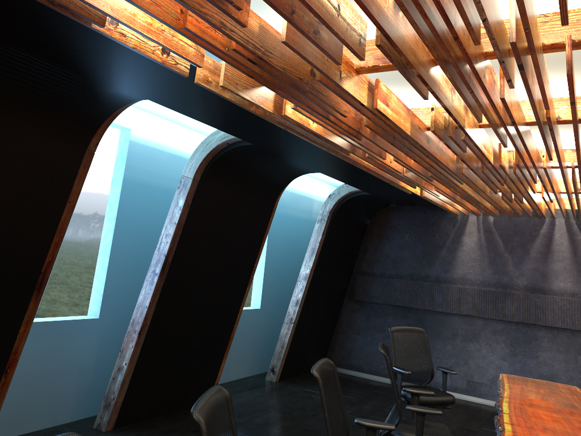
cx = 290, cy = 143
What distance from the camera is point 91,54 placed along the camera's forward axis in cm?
313

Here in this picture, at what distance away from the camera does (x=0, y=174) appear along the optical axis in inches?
144

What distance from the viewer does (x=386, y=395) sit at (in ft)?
25.3

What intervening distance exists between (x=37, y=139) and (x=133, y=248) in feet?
8.66

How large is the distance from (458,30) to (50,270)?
12.4ft

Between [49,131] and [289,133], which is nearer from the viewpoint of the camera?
[49,131]

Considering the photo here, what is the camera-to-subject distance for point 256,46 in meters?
2.53

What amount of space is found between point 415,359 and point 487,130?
2896 mm

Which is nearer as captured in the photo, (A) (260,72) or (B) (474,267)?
(A) (260,72)

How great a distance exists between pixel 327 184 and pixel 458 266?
130 inches

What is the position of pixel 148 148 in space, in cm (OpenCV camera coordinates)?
(-182, 7, 640)

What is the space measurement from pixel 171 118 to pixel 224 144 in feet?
5.09

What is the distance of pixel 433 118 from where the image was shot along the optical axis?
361 centimetres

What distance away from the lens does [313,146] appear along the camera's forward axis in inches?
198

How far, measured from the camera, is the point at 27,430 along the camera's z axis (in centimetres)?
491

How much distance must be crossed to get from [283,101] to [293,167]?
2627 mm

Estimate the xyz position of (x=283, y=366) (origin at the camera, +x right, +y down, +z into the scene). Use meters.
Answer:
(-0.10, 3.57, 7.96)

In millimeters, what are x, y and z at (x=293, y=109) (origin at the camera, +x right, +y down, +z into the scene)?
(22, -231, 3443)

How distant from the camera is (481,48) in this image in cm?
262

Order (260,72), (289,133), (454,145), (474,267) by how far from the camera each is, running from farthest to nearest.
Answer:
(474,267) > (289,133) > (454,145) > (260,72)

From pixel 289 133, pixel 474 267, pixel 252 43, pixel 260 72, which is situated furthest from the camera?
pixel 474 267

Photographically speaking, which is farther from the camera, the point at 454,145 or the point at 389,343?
the point at 389,343

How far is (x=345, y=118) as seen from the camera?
361 cm
